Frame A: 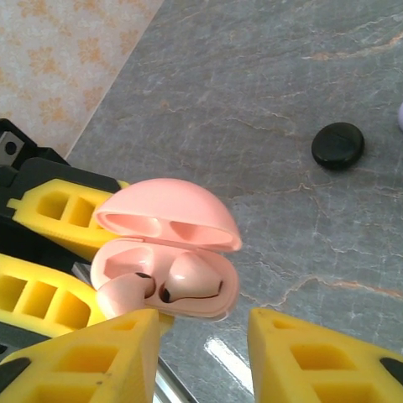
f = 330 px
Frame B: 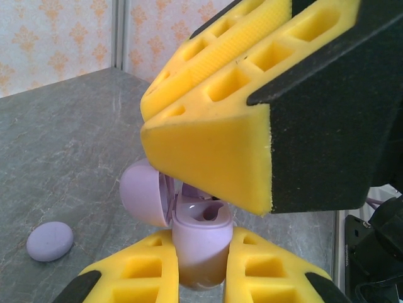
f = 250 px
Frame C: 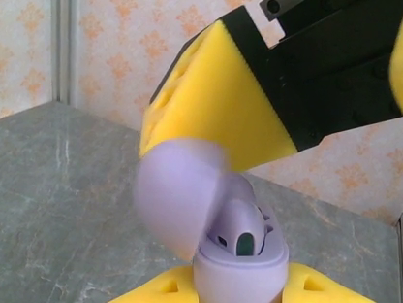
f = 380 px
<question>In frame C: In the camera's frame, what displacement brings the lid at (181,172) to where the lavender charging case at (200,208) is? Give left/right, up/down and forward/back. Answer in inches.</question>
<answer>0.2 inches right, 0.3 inches down, 0.1 inches back</answer>
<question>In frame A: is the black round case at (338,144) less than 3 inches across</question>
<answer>yes</answer>
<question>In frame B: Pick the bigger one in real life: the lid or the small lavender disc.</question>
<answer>the small lavender disc</answer>
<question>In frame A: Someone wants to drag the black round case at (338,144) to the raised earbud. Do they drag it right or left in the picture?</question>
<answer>left</answer>
